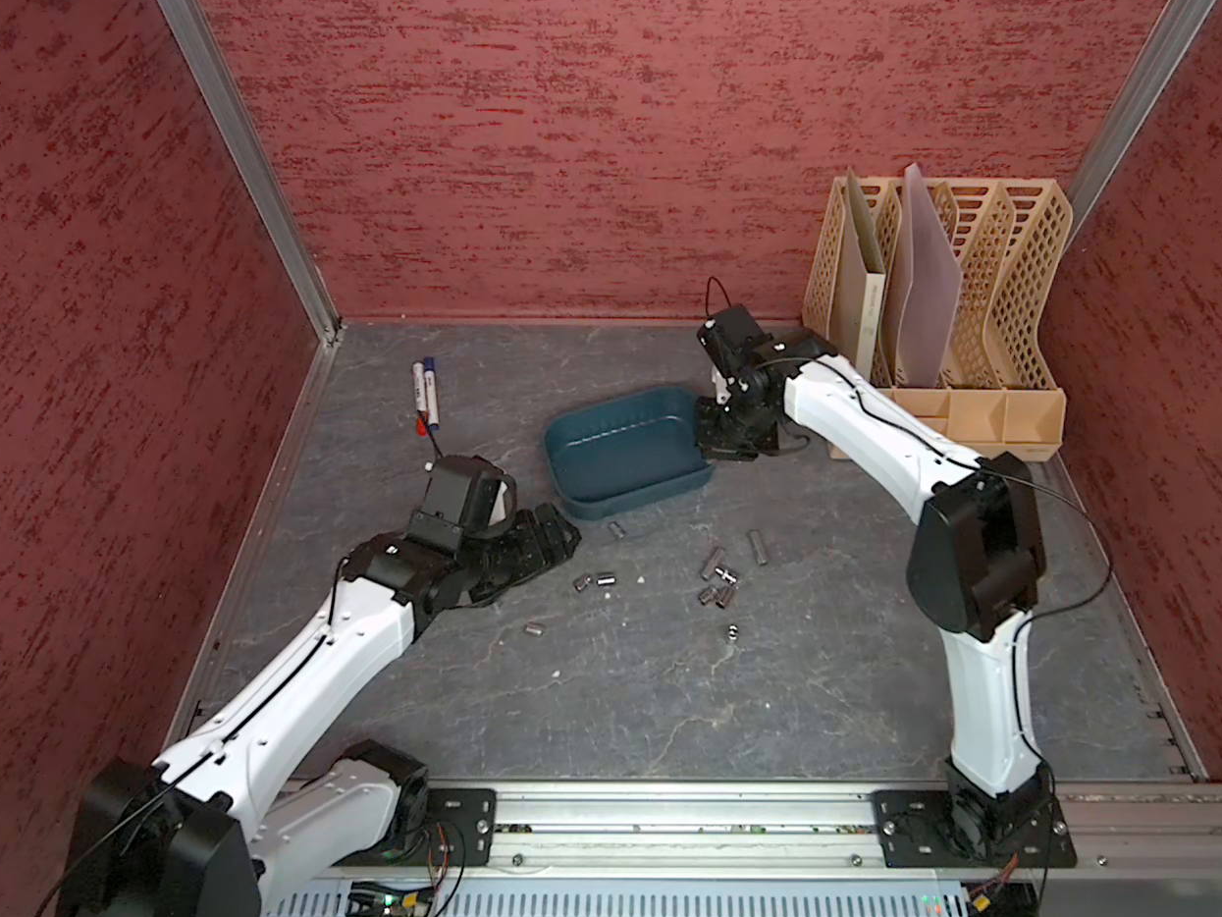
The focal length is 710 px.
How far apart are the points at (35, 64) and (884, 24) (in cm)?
90.3
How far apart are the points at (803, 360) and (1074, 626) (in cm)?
56.9
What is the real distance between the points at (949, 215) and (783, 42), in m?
0.352
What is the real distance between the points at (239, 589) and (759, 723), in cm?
70.9
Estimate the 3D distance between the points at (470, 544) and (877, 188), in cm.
78.1
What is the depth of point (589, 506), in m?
0.950
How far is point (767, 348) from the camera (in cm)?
69.3
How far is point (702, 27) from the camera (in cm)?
87.4
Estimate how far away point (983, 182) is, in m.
1.046
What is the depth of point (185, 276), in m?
0.884
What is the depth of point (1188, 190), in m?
0.870
